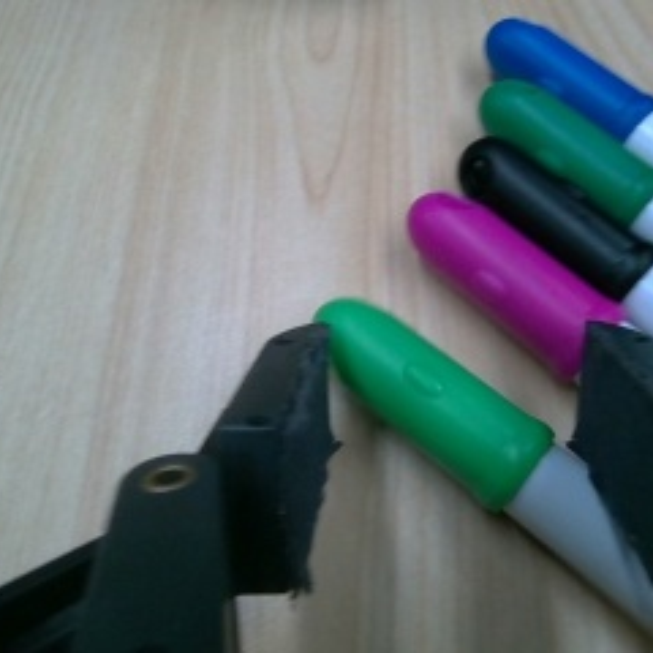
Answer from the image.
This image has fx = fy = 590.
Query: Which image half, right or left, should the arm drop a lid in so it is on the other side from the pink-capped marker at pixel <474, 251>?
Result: Left
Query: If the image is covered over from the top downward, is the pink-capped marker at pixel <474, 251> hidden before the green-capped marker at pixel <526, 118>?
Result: No
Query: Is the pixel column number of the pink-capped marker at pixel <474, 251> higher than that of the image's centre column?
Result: Yes
